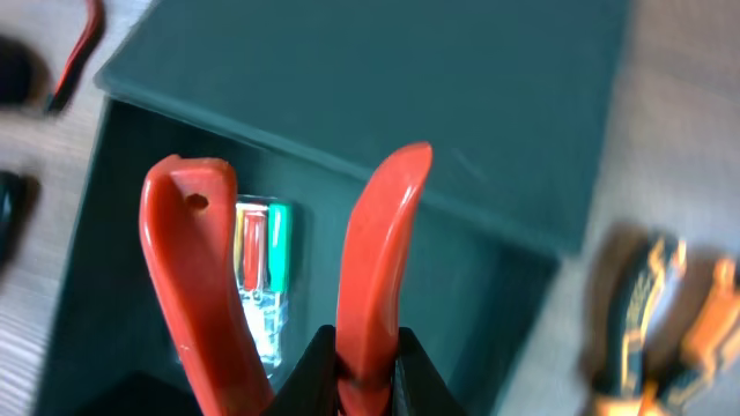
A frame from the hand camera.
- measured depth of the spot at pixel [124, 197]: 17.4 centimetres
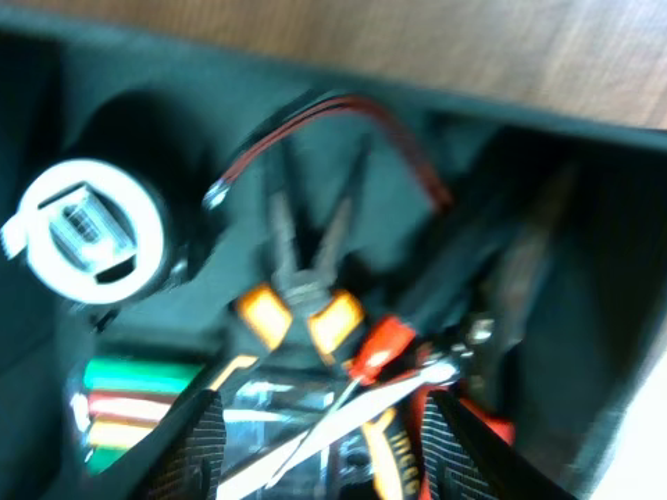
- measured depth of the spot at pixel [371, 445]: 16.6 centimetres
